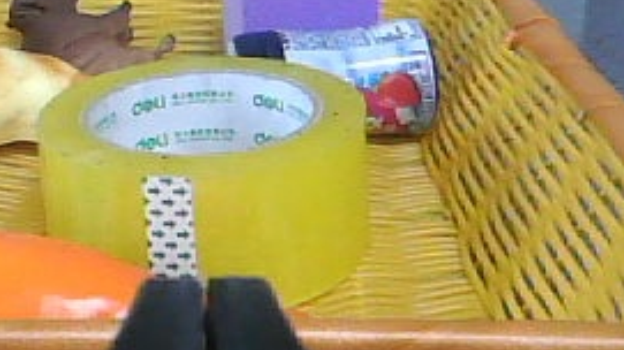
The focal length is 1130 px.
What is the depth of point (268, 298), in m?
0.107
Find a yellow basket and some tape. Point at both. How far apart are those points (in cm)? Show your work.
Yellow basket: pixel (556, 282), depth ≈ 30.6 cm
Tape: pixel (212, 166), depth ≈ 33.1 cm
Gap in the image plane ≈ 9.6 cm
Depth gap = 33.1 - 30.6 = 2.5 cm
Total distance = √(gap in the image plane² + depth gap²) = √(9.6² + 2.5²) = 9.9 cm
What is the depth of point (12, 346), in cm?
20.7
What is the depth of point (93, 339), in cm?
20.7
